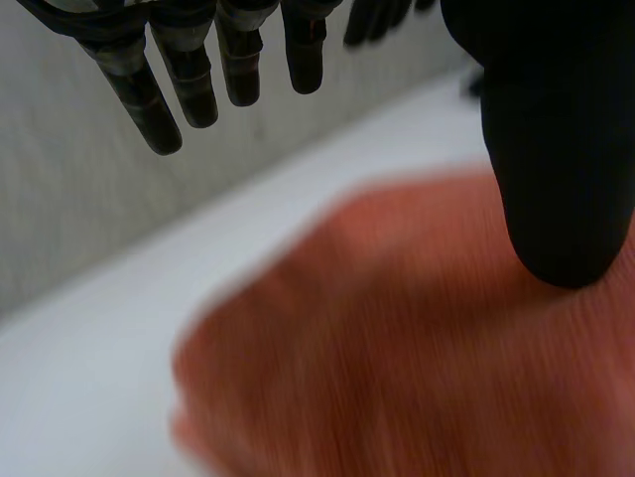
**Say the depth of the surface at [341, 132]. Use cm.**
75.9

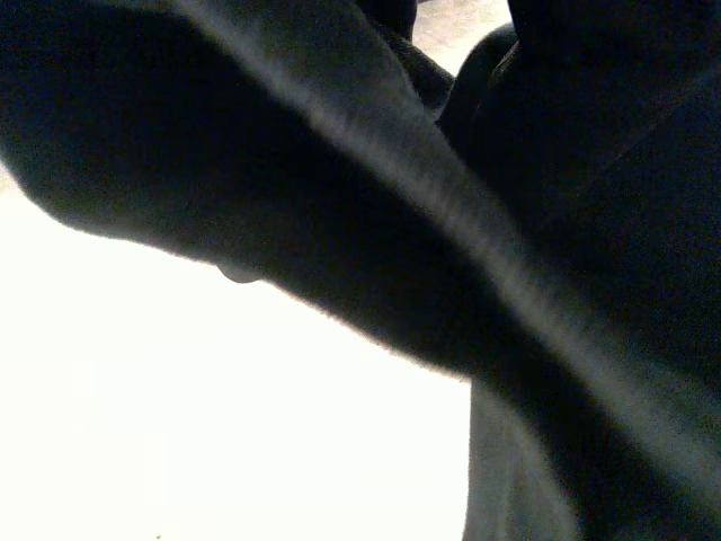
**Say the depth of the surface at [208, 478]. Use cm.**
65.9

